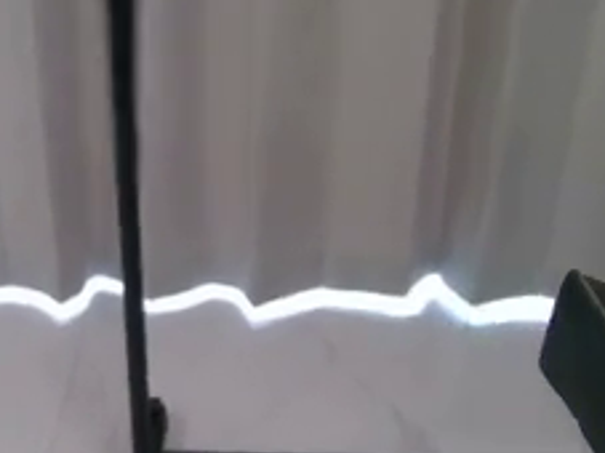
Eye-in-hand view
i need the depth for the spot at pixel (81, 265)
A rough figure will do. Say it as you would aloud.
One hundred fifty-five centimetres

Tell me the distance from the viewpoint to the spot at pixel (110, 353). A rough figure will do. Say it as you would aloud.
One hundred forty-two centimetres

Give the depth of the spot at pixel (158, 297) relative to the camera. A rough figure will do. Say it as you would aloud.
One hundred fifty-seven centimetres

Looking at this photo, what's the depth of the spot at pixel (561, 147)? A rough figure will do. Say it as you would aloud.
One hundred fifty-five centimetres

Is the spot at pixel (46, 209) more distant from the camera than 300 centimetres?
No

